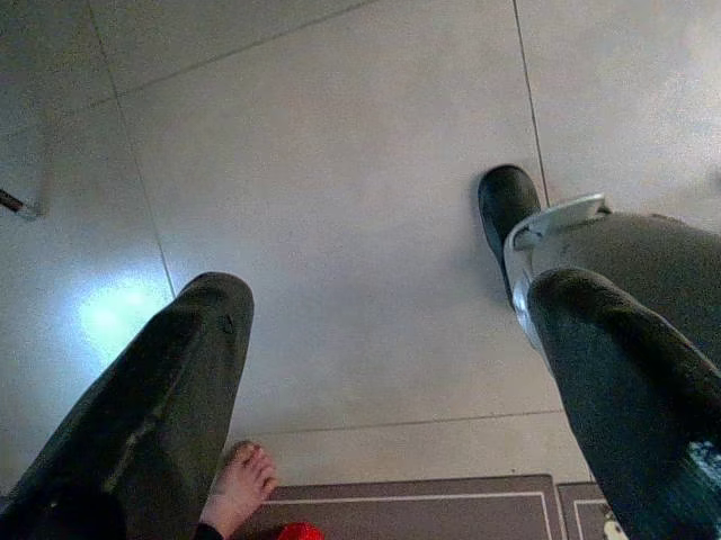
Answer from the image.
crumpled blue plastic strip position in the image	Not in the image.
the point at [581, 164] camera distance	557 millimeters.
